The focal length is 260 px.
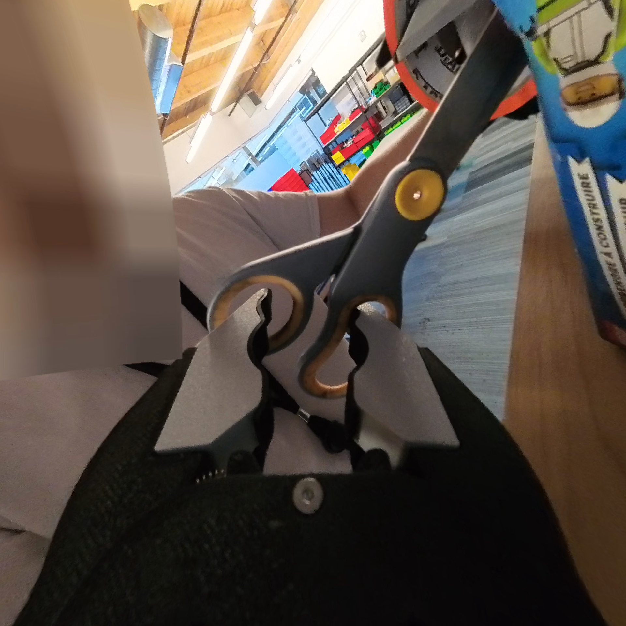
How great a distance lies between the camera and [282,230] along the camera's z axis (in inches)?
15.01

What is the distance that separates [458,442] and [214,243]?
0.325 meters

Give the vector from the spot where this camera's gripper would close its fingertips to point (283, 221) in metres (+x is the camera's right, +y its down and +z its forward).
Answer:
(-0.042, -0.120, 0.229)

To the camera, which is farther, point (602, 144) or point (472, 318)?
point (472, 318)

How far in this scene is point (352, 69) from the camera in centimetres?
464.4

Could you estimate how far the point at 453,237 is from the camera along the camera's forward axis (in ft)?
7.626

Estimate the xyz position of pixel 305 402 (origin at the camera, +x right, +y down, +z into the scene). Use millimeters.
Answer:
(-8, 101, 296)

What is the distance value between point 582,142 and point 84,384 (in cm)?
32.0

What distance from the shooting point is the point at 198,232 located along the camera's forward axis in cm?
32.3

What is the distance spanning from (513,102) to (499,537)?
0.182 meters

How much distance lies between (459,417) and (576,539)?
7.8 cm

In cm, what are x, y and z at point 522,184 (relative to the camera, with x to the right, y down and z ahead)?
(174.7, -107.1, 219.3)

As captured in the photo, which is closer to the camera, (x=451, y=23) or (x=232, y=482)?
(x=232, y=482)

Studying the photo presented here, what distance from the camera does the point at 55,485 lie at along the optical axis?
0.188 meters

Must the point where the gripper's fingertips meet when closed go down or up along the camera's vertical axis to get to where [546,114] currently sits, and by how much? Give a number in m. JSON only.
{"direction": "up", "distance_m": 0.047}

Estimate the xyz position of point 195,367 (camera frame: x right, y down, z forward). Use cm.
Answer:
(-3.8, 1.7, 8.5)

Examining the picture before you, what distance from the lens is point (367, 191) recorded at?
0.397 metres

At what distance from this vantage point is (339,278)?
0.108 meters

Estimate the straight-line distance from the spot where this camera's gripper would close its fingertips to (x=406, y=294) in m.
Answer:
2.204

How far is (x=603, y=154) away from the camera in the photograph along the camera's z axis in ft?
0.245

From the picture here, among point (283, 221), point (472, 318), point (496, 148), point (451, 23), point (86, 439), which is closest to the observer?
point (451, 23)

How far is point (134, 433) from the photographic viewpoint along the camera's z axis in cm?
6.5

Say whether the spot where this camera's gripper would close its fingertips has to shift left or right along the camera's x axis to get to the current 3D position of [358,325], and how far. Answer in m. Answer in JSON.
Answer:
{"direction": "right", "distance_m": 0.020}

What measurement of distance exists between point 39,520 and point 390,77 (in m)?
6.291

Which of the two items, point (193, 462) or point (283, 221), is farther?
point (283, 221)

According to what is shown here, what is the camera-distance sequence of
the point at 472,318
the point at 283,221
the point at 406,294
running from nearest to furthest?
the point at 283,221 < the point at 472,318 < the point at 406,294

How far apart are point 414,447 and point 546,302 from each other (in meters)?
0.153
